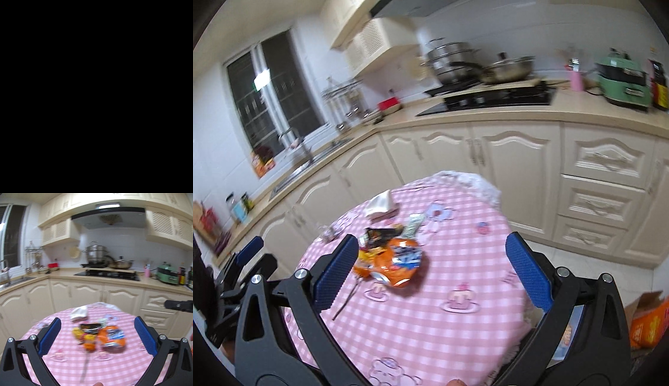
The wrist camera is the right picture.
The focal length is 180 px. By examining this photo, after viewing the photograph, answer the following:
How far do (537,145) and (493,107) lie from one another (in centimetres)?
24.0

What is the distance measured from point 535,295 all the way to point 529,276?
0.011 meters

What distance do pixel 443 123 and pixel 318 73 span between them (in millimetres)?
1492

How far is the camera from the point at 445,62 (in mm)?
859

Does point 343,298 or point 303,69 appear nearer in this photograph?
point 343,298

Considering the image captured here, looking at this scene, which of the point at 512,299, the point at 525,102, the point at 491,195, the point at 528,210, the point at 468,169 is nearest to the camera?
the point at 512,299

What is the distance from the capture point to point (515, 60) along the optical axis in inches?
24.79

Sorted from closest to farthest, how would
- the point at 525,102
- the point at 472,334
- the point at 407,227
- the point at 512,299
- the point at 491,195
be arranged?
1. the point at 472,334
2. the point at 512,299
3. the point at 407,227
4. the point at 491,195
5. the point at 525,102

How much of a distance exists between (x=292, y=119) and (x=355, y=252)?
6.239 ft

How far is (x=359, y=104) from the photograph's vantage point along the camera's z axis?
168.8 cm

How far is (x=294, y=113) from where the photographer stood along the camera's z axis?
131.5cm

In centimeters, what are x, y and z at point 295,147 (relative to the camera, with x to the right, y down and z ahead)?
(-112.5, -29.5, 118.6)

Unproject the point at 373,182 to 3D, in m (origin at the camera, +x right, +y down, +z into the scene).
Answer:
(-0.454, -0.005, 1.361)

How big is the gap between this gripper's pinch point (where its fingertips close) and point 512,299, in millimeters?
179

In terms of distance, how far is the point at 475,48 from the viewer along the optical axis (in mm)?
981

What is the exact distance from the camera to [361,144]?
49.31 inches

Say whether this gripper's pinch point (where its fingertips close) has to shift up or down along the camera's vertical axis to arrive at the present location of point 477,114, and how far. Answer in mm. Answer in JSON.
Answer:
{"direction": "up", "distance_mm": 321}

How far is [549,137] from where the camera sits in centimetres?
55.5

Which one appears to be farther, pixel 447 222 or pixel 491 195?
pixel 491 195

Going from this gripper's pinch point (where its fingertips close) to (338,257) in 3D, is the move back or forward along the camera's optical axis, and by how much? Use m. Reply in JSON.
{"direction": "back", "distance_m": 0.044}

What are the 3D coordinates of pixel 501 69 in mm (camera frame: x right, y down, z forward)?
(312, -506, 664)

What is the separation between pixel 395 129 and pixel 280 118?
1.220 m

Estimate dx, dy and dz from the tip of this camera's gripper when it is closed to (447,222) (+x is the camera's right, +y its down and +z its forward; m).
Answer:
(0.031, 0.046, 0.245)

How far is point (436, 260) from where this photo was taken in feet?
0.994

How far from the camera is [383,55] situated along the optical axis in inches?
46.86

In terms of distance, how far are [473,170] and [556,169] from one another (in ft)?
1.412

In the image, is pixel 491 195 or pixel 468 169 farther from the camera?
pixel 468 169
